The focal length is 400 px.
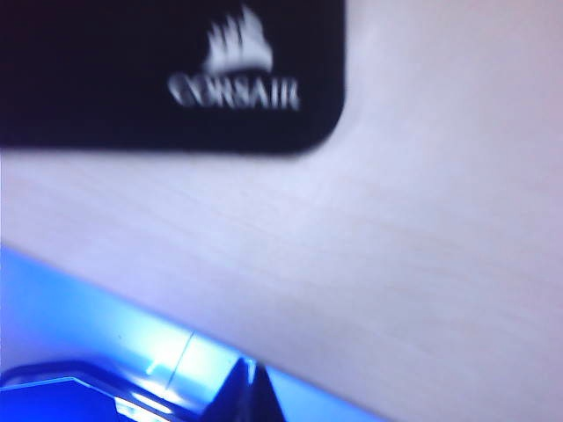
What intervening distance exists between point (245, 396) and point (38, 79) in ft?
0.273

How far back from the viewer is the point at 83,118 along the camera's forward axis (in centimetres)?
9.1

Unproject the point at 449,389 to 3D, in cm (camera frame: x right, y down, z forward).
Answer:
(3.7, 4.1, 9.1)

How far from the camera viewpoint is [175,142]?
0.092m

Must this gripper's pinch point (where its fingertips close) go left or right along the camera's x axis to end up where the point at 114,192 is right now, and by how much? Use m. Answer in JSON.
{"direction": "left", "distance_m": 0.031}

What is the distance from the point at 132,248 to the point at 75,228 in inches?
0.54

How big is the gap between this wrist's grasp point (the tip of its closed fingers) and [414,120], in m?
0.071

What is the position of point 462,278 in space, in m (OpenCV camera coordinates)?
(0.041, 0.016, 0.093)

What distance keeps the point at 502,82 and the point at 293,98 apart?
5.1 cm

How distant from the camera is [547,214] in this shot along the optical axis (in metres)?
0.095

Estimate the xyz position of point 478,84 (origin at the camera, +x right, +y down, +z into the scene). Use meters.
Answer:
(0.046, -0.030, 0.097)

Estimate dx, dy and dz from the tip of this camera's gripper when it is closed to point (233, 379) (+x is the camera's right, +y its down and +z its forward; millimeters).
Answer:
(-2, -1, -10)

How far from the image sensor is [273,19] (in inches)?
3.69

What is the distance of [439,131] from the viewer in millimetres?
96

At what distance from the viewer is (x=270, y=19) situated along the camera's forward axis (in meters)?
0.094

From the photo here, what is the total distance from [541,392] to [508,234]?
3.7 centimetres

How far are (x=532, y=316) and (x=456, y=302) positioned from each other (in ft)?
0.058

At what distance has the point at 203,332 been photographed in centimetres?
9.1

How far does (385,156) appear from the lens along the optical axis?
3.74 inches

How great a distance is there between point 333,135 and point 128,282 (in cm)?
5.8

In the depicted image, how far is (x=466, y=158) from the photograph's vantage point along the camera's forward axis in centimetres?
9.5
